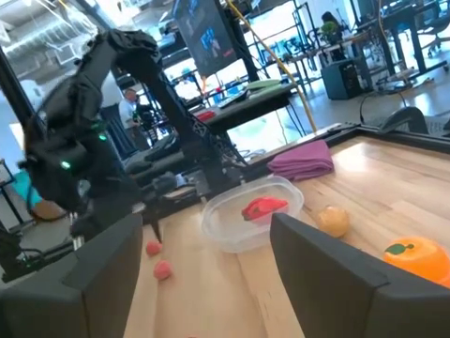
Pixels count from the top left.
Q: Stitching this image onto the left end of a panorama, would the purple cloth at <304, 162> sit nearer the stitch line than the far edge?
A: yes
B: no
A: A
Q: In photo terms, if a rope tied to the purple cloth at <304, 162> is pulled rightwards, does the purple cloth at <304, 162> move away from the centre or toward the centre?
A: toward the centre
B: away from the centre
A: B
